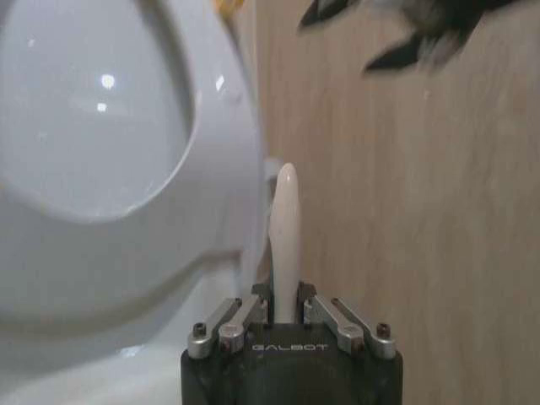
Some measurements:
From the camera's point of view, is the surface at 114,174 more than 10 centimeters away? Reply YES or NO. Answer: YES
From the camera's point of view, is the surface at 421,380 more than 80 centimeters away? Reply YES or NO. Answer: NO
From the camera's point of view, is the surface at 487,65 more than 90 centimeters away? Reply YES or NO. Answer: NO
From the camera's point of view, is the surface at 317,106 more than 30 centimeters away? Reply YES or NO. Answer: YES
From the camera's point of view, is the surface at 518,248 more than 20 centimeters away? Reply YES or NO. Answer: YES
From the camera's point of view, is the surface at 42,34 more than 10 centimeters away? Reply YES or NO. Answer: YES
